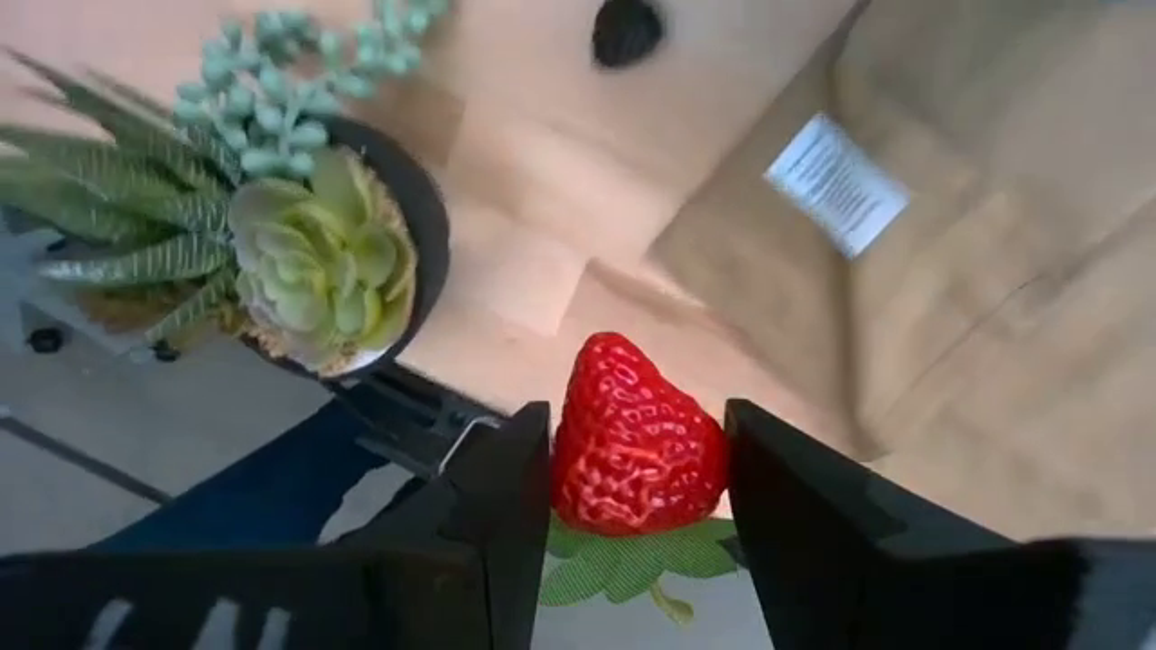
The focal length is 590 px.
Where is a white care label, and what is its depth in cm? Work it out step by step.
Pixel: (824, 172)
Endpoints: (791, 140), (882, 228)
Size in the image = sqrt((882 - 791)^2 + (228 - 140)^2) = 127 px
Real size ≈ 4.6 cm
Depth = focal length * real size / size in the image = 590 * 4.6 / 127 = 21.4 cm
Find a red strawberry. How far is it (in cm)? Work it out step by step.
Pixel: (640, 443)
Endpoints: (561, 422), (726, 462)
Size in the image = sqrt((726 - 561)^2 + (462 - 422)^2) = 170 px
Real size ≈ 2.9 cm
Depth = focal length * real size / size in the image = 590 * 2.9 / 170 = 10.1 cm
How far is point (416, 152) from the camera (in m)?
0.244
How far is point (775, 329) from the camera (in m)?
0.241
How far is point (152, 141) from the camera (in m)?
0.167
